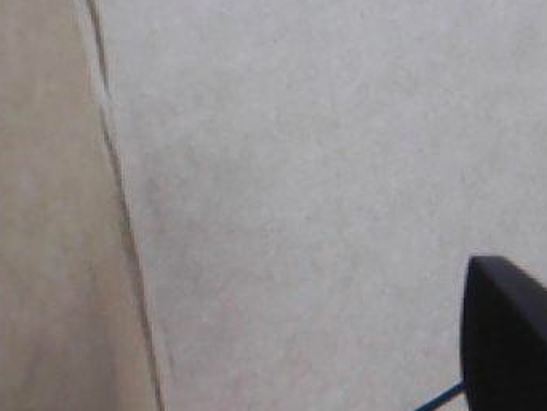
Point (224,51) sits 15.6 cm from the camera.
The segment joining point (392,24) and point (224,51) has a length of 4.5 cm.
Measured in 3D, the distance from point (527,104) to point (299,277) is 8.1 cm.
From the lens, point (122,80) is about 14.6 cm away.
